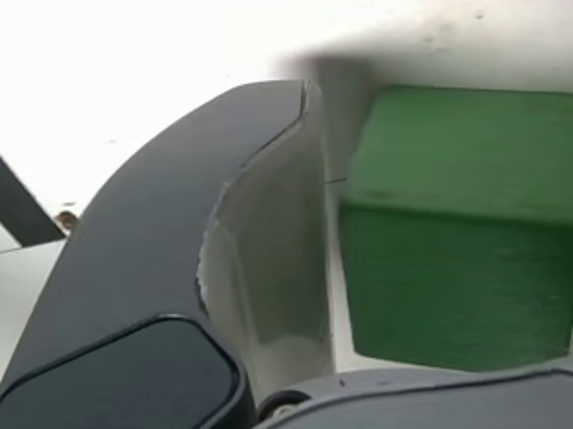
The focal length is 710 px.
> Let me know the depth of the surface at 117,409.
6.9 cm
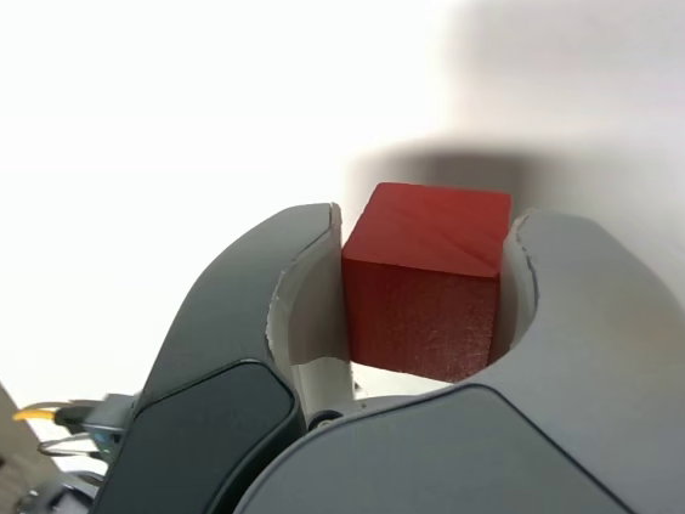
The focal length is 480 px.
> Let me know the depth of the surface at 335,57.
19.6 cm
